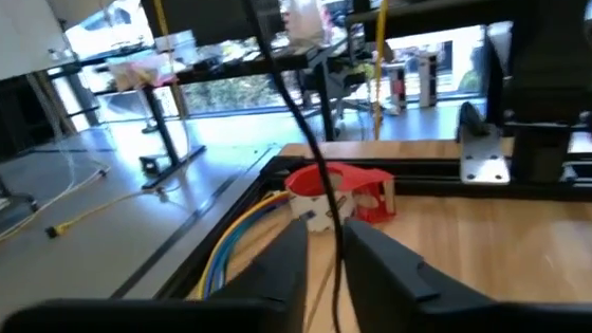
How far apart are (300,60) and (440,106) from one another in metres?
1.938

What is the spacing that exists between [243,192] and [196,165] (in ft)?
8.244

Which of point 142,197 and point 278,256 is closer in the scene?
point 278,256

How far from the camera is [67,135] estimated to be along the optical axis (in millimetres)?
4111

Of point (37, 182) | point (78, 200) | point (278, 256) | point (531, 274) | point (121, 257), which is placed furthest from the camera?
point (37, 182)

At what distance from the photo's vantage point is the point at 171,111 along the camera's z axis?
3852mm

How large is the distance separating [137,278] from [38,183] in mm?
2208

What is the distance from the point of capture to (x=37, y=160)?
373.2 centimetres

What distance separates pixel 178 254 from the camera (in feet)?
5.983

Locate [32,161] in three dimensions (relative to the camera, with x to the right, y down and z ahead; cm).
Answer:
(-296.9, -6.0, 371.6)

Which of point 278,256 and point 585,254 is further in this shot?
point 585,254

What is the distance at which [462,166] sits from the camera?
46.2 centimetres

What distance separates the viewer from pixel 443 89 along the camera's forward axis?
327.1cm

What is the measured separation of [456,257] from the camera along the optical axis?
35.3 cm

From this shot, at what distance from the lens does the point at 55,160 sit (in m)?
3.643

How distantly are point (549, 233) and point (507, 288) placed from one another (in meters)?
0.098

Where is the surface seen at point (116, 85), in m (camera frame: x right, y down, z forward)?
(-1.122, -0.508, 2.107)

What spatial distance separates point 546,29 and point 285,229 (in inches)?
15.96

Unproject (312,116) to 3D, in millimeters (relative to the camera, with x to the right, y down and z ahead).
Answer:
(152, -471, 3290)

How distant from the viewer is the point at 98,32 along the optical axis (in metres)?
3.598

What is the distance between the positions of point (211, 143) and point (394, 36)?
2.745 m

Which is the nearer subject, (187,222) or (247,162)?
(187,222)

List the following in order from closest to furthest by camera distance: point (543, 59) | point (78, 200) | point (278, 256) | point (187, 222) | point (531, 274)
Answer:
1. point (278, 256)
2. point (531, 274)
3. point (543, 59)
4. point (187, 222)
5. point (78, 200)
